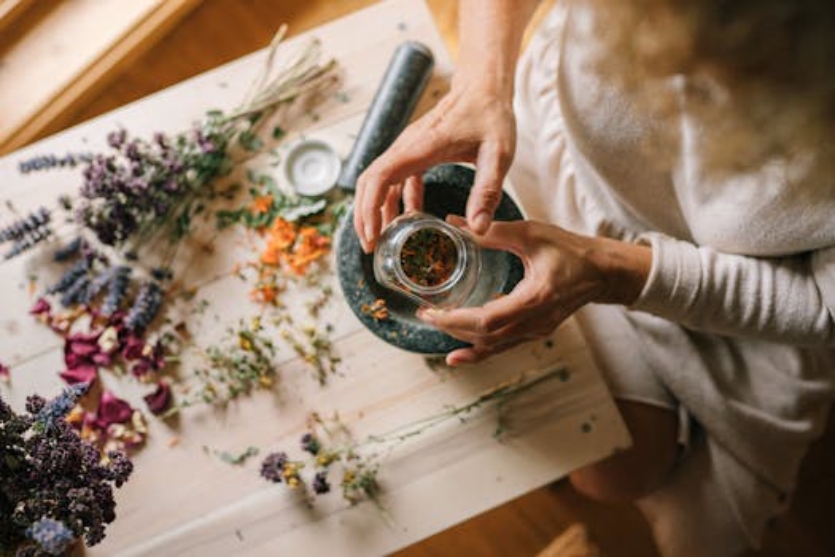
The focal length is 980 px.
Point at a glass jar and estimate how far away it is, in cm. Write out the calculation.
Location: (430, 261)
Opposite edges: (380, 236), (490, 293)
Span in pixels = √((490 - 380)² + (293 - 236)²) = 124 px
True span ≈ 9.5 cm
Distance = focal length × true span / span in pixels = 980 × 9.5 / 124 = 75.1 cm
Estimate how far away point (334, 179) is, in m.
0.871
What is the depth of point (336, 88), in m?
0.891
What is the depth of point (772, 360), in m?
0.843
